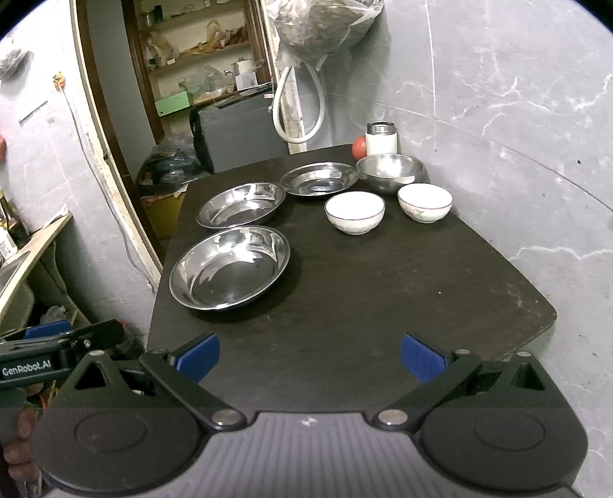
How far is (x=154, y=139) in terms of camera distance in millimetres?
1809

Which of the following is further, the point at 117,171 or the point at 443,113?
the point at 117,171

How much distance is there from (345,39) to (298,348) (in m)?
0.59

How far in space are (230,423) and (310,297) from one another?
28.8cm

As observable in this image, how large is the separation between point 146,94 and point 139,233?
1333 mm

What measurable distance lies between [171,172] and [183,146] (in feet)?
0.76

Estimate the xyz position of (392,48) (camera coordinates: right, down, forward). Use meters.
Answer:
(0.161, -0.416, 0.423)

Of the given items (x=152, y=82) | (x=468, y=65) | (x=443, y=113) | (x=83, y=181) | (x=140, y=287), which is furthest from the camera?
(x=152, y=82)

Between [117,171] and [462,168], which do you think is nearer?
[462,168]

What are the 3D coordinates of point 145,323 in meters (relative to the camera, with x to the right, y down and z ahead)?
(-0.857, 0.325, 1.288)

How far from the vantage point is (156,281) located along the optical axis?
3.877ft

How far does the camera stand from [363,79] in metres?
0.59

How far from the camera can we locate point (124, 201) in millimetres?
945

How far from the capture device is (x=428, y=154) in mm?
462

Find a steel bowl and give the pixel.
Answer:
[391,172]

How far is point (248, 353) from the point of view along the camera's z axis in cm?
28.6

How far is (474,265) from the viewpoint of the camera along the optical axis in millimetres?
335

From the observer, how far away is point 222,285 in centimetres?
37.3
